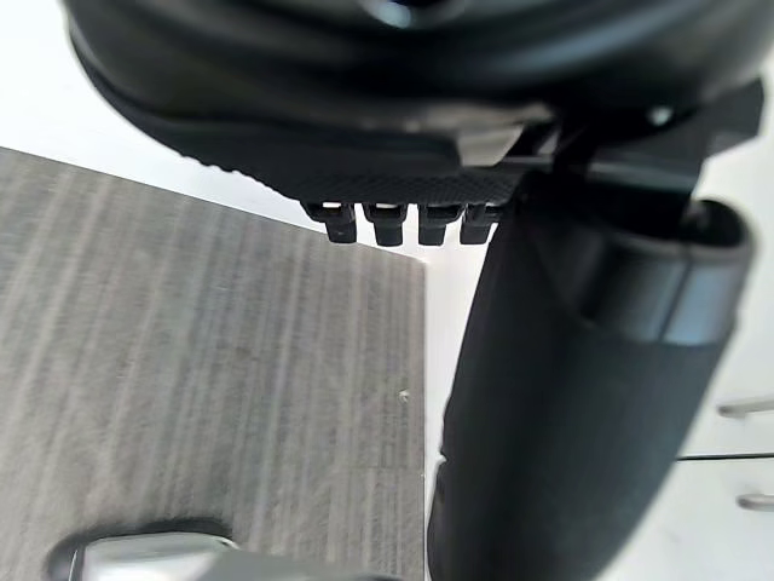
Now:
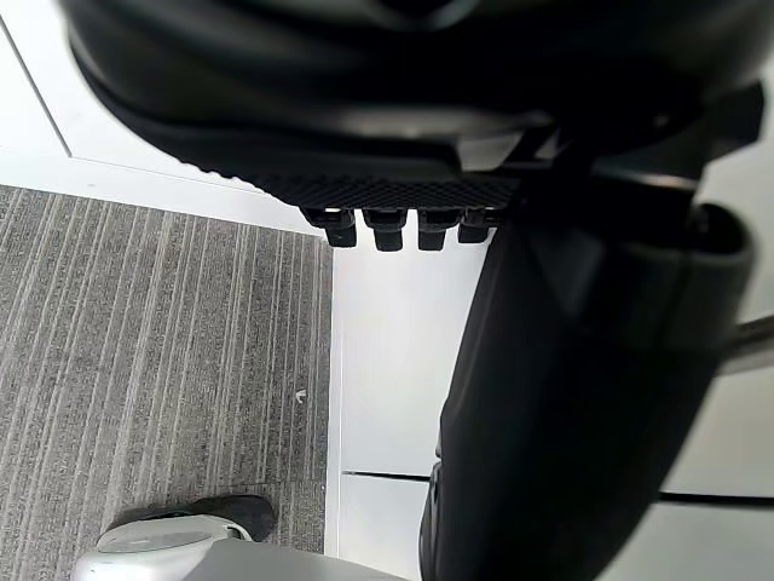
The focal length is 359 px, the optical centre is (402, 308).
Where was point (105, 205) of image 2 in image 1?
[252, 217]
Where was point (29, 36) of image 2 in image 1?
hidden
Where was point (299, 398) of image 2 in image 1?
[403, 397]
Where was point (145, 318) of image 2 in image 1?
[286, 318]
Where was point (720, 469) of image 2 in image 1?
out of view
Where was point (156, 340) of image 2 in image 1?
[295, 338]
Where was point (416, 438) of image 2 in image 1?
hidden
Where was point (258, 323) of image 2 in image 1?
[370, 330]
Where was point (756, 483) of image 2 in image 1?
out of view
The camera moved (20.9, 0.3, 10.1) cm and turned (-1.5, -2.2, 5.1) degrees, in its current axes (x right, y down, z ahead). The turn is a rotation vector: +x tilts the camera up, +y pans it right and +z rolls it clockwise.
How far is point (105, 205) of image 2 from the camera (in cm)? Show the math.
Match in image 1: (252, 217)
Lens distortion: small
Corrected for the turn = (252, 217) rotated by (1.5, 2.2, -5.1) degrees = (259, 221)
Shift in x = 259 − 105 = 154 px
Pixels from centre = 259 − 402 = -143 px
Depth = (focal length × move right − pixels from centre × move ahead) ÷ shift = (359 × 20.9 − (-143) × 10.1) ÷ 154 = (7503.1 − (-1444.3)) ÷ 154 = 8947.4 ÷ 154 = 58.1 cm
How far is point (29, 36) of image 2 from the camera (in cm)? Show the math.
Match in image 1: hidden, so can't triangulate
Depth ≈ 33.8 cm
